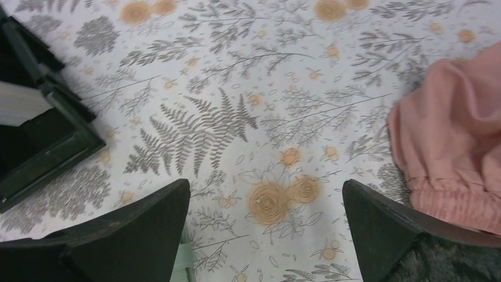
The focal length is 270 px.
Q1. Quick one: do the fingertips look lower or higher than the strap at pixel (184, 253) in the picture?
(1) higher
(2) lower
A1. 1

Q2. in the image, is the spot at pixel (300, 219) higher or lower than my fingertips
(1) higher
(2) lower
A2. 2

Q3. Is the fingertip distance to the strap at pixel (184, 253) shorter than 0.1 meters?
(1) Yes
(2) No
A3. 2

